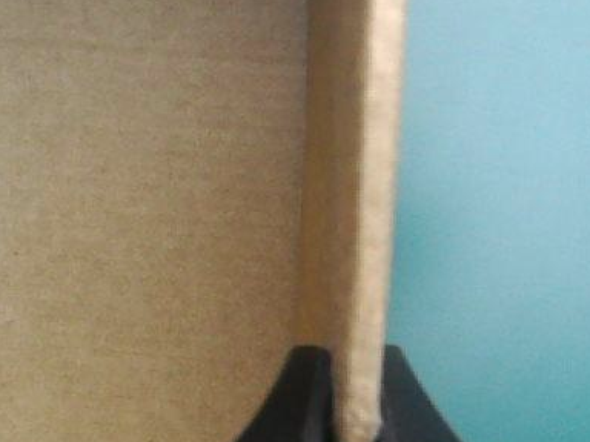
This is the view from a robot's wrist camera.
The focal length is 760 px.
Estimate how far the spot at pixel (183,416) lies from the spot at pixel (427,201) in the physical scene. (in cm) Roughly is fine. It comes to 10 cm.
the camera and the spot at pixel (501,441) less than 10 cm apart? No.
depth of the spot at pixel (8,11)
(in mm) Close to 176 mm.
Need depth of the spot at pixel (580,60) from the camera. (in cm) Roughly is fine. Its depth is about 23 cm.
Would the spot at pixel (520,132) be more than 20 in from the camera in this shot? No.
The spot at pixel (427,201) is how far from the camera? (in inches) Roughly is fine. It's roughly 9 in from the lens.
